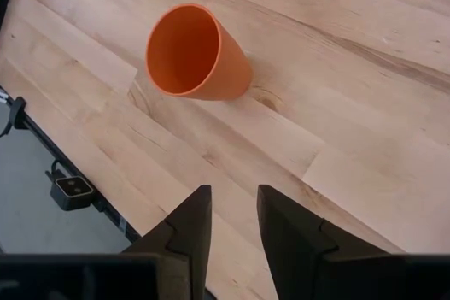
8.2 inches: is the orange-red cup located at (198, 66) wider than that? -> no
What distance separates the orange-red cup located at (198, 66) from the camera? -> The orange-red cup located at (198, 66) lies at roughly 12 inches from the camera.
